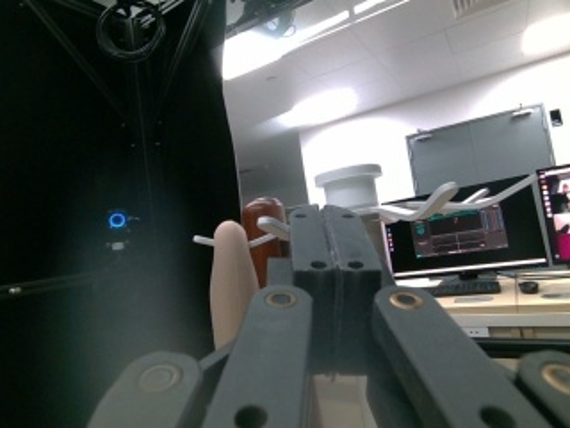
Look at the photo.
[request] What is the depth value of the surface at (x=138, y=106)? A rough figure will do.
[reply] 57 inches.
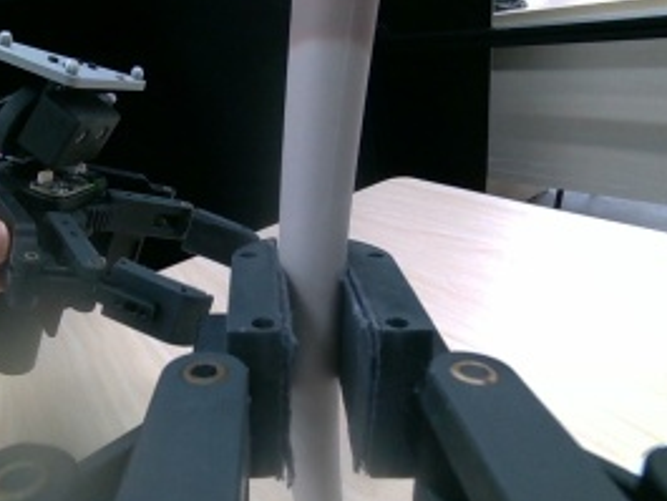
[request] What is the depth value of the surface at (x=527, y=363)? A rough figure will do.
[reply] 14 inches.
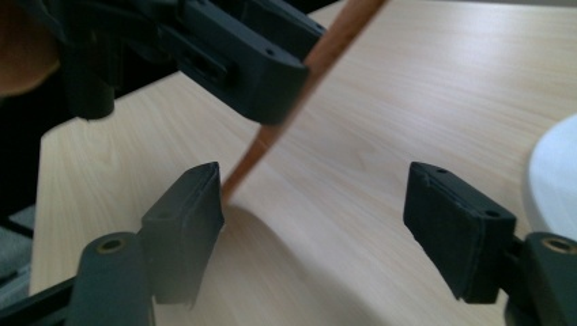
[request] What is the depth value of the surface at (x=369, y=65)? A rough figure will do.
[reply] 14 inches.
